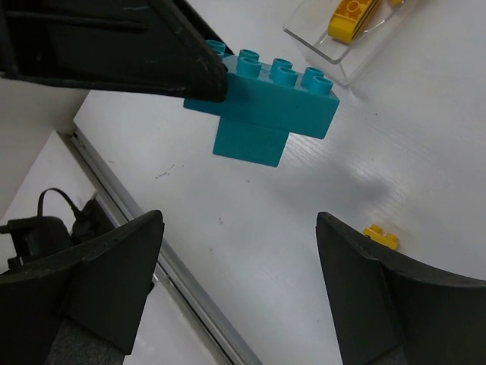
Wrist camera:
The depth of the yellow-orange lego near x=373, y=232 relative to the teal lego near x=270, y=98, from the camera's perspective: farther.
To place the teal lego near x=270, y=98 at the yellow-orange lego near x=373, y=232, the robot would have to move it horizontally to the right in the image.
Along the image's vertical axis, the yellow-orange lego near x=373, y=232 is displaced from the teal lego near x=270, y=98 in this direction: down.
